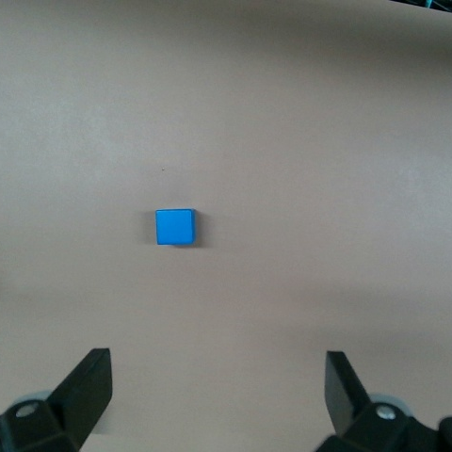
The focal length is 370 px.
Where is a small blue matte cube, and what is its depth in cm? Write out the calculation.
Pixel: (175, 223)
Opposite edges: (156, 227), (194, 227)
Apparent span = 194 - 156 = 38 px
Physical span ≈ 5.2 cm
Depth = focal length · physical span / apparent span = 370 · 5.2 / 38 = 50.6 cm
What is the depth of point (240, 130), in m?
0.551
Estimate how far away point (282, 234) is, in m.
0.566
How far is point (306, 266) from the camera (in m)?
0.572
